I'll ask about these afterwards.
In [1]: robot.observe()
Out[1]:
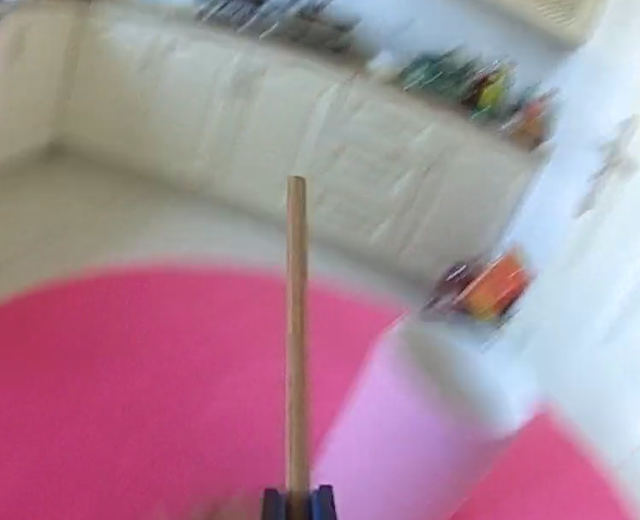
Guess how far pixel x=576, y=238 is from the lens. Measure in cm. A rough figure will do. 107 cm
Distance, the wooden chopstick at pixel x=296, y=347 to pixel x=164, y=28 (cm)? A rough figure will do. 222 cm
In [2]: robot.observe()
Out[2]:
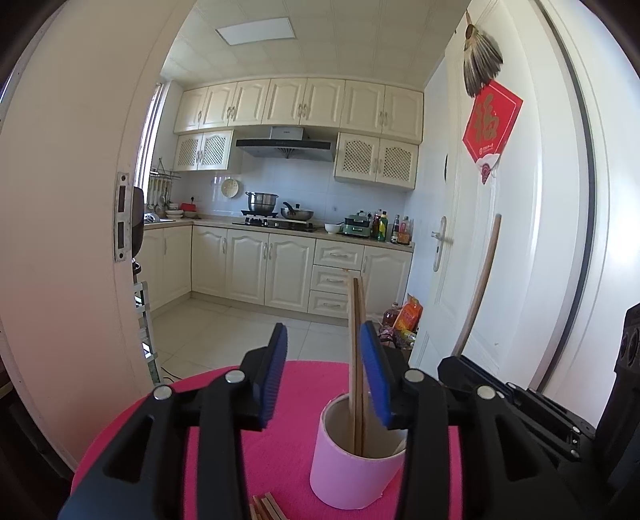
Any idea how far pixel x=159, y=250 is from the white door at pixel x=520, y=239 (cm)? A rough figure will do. 218 cm
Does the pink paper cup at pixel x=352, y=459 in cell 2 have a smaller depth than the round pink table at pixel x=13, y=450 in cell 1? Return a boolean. true
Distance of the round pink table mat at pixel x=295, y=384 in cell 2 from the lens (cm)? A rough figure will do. 35 cm
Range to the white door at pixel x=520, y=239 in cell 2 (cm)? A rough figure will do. 45 cm
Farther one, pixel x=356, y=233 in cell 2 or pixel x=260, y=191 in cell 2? pixel x=260, y=191 in cell 2
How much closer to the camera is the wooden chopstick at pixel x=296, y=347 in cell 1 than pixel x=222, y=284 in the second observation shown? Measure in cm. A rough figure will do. 208 cm
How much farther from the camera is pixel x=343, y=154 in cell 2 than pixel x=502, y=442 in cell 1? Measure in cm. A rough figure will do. 187 cm
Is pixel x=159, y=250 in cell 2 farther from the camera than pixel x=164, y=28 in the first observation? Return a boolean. false
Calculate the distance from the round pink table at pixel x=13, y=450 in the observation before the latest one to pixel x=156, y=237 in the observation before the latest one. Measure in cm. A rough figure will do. 178 cm
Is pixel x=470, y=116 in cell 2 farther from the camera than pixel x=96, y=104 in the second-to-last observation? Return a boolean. false
